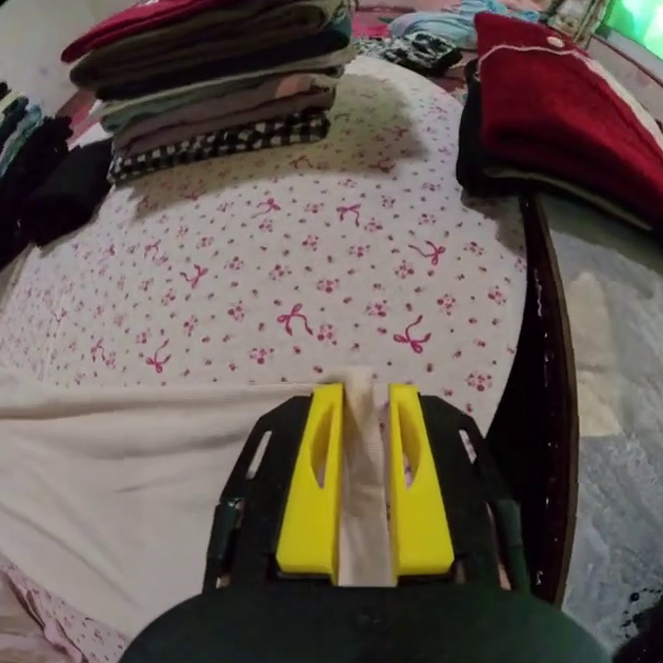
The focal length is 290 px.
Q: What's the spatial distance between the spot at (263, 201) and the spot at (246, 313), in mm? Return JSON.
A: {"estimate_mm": 185}
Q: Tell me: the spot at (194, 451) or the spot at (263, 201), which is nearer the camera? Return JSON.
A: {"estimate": "spot at (194, 451)"}
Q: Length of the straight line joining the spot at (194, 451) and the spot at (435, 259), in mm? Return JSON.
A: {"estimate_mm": 347}
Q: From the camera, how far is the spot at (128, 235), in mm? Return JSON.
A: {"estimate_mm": 450}
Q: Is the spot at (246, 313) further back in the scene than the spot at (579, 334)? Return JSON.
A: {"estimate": true}
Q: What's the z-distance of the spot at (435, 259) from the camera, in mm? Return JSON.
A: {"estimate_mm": 337}
